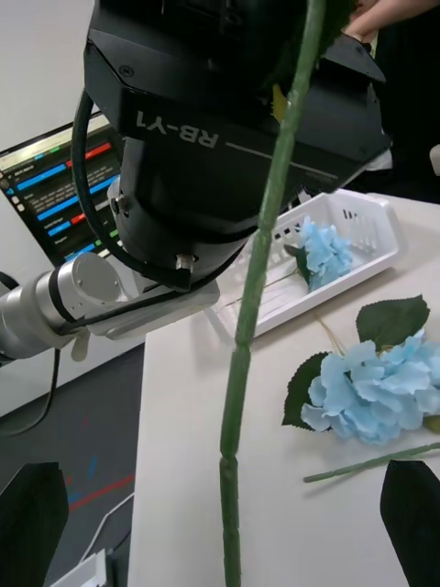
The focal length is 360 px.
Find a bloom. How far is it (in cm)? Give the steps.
Pixel: (364, 394)
Endpoints: (362, 343), (382, 443)
Size in pixels = √((382 − 362)² + (443 − 343)²) = 102 px
Real size ≈ 10.8 cm
Distance = focal length × real size ÷ size in pixels = 360 × 10.8 ÷ 102 = 38.1 cm
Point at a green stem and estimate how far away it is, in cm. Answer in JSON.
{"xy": [321, 478], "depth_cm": 37.3}
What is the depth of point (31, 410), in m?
2.653
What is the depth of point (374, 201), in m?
0.635
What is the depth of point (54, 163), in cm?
169.9
